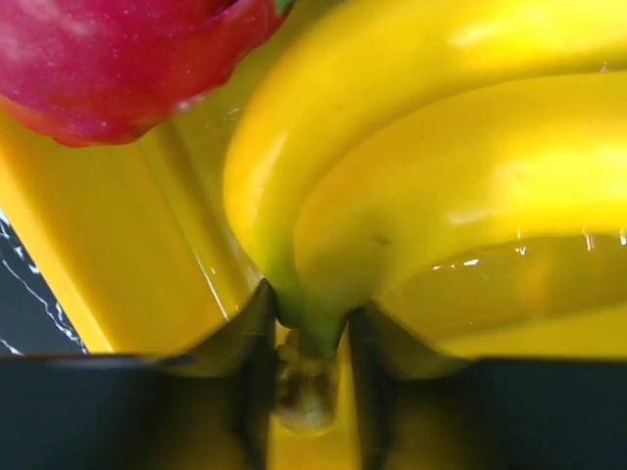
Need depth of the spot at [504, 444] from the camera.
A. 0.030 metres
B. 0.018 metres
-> A
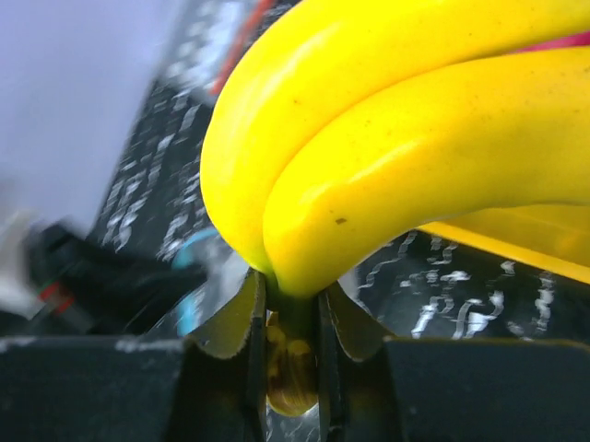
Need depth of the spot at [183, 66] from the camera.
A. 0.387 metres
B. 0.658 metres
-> B
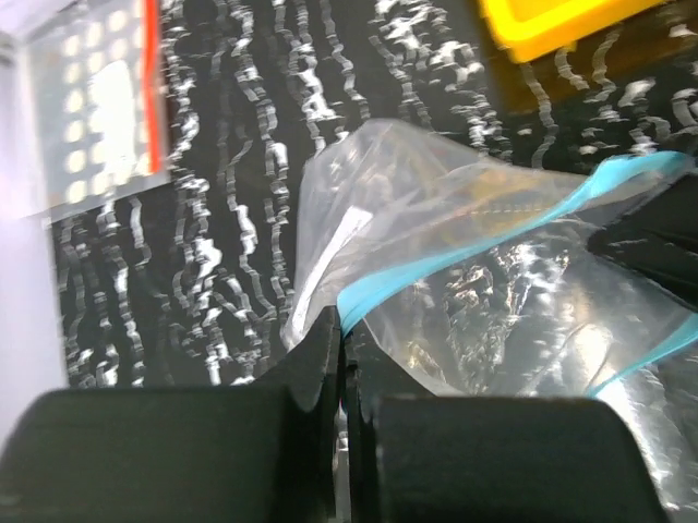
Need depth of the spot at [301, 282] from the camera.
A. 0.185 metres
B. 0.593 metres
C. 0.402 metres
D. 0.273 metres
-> C
